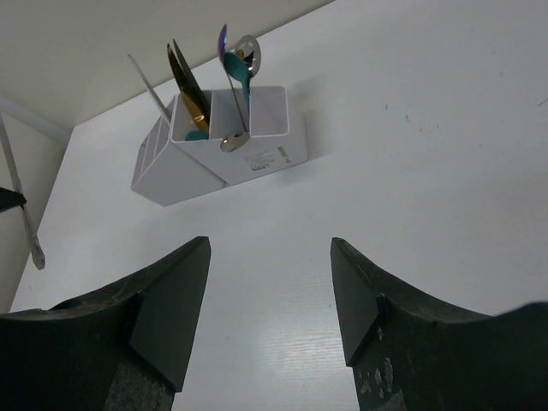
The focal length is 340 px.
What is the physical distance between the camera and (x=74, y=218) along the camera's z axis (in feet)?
2.389

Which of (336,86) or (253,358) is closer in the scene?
(253,358)

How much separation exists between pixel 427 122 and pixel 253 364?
376 mm

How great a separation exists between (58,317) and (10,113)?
1049mm

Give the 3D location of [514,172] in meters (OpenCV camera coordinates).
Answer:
(0.254, -0.033, 0.362)

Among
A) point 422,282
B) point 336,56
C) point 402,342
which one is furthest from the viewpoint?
point 336,56

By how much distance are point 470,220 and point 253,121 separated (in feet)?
0.954

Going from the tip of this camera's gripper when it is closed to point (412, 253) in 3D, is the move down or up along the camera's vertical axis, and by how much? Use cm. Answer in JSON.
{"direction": "down", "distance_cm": 3.7}

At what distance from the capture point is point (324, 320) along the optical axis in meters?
0.389

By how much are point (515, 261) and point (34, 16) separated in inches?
34.84

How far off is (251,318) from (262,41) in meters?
0.540

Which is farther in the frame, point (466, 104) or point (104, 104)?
point (104, 104)

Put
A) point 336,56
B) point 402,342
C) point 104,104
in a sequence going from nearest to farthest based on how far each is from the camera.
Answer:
point 402,342 → point 336,56 → point 104,104

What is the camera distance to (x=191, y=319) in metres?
0.122

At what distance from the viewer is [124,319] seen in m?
0.072

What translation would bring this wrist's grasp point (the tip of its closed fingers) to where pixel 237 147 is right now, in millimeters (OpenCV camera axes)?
(-49, -88, 271)

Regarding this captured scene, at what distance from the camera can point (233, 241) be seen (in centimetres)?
49.9

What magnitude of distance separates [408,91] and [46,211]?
0.832 m

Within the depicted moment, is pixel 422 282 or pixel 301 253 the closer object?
pixel 422 282

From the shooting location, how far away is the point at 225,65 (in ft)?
1.532

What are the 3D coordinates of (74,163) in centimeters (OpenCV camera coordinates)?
(-52.4, -10.1, 84.1)

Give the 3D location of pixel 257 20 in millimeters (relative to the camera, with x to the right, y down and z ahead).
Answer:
(-49, -367, 669)

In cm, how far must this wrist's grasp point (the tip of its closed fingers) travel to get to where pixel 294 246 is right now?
30.3

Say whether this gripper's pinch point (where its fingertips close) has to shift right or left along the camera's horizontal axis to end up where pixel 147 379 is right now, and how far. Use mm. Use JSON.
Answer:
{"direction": "left", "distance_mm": 28}

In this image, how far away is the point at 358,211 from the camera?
0.428m

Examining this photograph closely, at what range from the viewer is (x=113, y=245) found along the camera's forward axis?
2.049 ft

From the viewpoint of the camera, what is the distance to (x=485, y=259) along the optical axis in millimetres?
340
